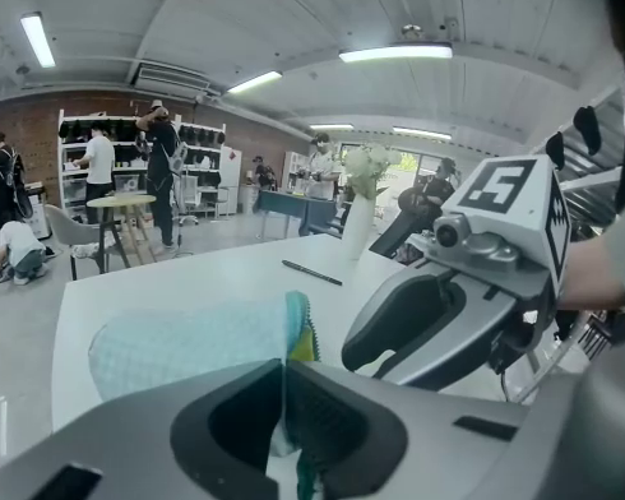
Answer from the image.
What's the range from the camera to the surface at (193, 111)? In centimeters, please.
The camera is 306.9 cm from the surface at (193, 111).
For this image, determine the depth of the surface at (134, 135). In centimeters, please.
214.7 cm, roughly.
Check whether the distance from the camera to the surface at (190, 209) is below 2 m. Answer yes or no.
no
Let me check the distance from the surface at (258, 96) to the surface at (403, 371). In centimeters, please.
About 513.7 cm apart.
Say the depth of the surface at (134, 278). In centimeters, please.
Roughly 25.3 cm from the viewpoint.
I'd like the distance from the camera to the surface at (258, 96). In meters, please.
The camera is 3.631 m from the surface at (258, 96).
